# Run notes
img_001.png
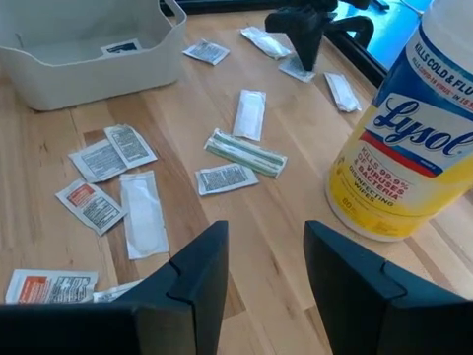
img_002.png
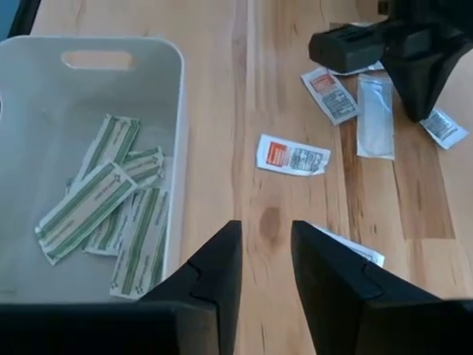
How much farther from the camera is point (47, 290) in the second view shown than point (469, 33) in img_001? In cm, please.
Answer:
7.0
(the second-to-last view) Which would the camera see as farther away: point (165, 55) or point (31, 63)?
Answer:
point (165, 55)
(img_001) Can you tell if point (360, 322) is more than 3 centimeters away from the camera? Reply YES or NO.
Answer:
YES
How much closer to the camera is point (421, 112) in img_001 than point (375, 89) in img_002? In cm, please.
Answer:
10.0
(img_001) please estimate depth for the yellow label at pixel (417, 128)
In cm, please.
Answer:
21.5
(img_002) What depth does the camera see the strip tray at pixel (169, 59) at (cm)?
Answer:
23.9
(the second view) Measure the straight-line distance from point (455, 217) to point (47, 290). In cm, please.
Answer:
33.4
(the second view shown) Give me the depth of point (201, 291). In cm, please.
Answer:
6.1
